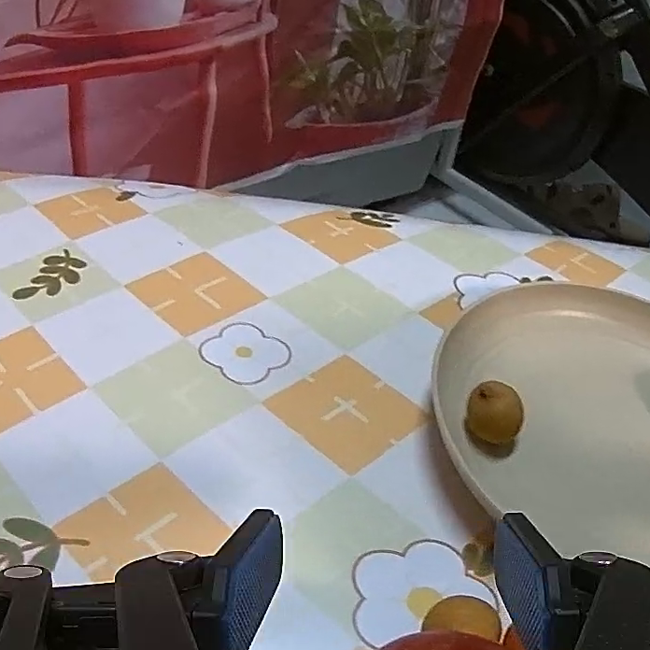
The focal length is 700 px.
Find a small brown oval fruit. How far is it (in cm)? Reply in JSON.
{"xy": [494, 407], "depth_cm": 30.2}
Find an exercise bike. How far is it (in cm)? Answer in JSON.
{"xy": [551, 104], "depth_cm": 127.8}
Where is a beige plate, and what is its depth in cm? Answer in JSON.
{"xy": [609, 374], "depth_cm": 36.2}
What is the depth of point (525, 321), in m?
0.366
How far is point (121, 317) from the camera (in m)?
0.336
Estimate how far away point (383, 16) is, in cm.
99.5
